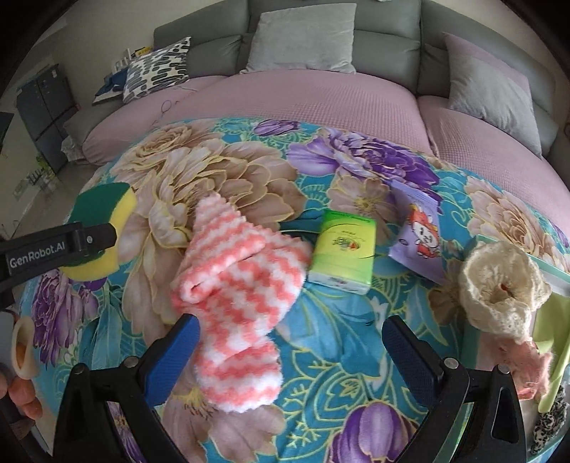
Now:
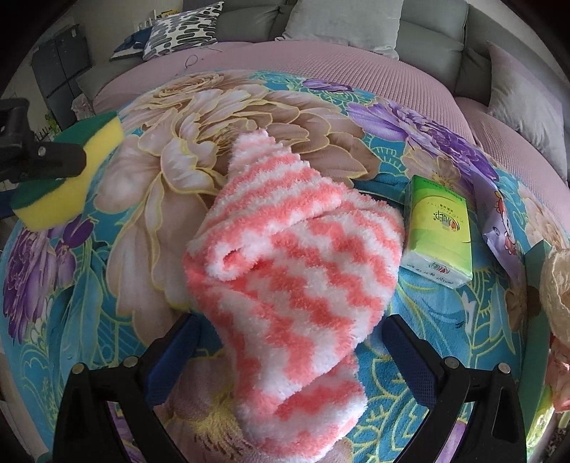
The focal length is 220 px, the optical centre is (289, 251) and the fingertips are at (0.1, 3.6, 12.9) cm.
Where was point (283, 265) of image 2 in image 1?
[224, 291]
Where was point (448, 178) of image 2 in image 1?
[373, 199]
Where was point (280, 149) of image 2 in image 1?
[226, 209]
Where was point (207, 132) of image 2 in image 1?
[179, 194]
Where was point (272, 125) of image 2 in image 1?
[225, 182]
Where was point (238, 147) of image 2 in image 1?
[198, 211]
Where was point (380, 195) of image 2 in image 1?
[300, 230]
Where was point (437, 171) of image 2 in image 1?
[361, 194]
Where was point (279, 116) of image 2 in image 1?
[231, 172]
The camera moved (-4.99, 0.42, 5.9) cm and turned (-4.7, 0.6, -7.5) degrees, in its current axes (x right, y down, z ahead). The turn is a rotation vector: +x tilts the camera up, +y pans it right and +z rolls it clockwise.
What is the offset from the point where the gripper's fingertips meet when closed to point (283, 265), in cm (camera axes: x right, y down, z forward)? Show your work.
Match in image 1: (224, 291)
Lens distortion: too large to triangulate
Estimated depth ≈ 9.5 cm
Right of the camera = (x - centre x) × depth / focal length = (283 - 289) × 9.5 / 220 = -0.3 cm
Down from the camera = (y - centre y) × depth / focal length = (265 - 251) × 9.5 / 220 = 0.6 cm
Offset = (right, down, depth) - fingertips = (-0.3, 0.6, 9.5) - (0.1, 3.6, 12.9) = (-0.4, -3.0, -3.4) cm
Is that point where the fingertips would close? no
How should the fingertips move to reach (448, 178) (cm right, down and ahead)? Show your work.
Match in image 1: (373, 199)
Lens distortion: too large to triangulate
Estimated depth ≈ 15.1 cm
Right of the camera ≈ 14.4 cm
Down from the camera ≈ -6.6 cm
Offset = (right, down, depth) - fingertips = (14.4, -6.6, 15.1) - (0.1, 3.6, 12.9) = (14.3, -10.2, 2.2) cm
Is that point where the fingertips would close? no
